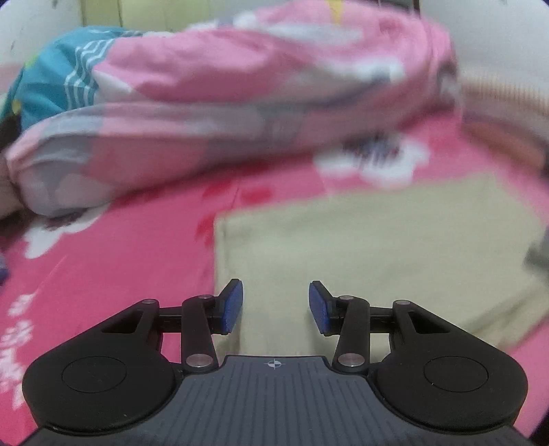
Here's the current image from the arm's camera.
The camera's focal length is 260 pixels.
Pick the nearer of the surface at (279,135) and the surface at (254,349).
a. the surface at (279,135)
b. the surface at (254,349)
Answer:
b
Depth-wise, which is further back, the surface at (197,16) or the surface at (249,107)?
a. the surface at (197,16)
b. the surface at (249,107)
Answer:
a
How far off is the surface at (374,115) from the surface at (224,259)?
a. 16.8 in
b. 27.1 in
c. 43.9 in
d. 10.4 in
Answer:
a
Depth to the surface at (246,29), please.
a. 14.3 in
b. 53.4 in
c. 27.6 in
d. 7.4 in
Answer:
a
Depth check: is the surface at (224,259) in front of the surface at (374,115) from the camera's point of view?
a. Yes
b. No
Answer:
a
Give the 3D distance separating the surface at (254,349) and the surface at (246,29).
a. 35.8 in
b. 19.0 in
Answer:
b
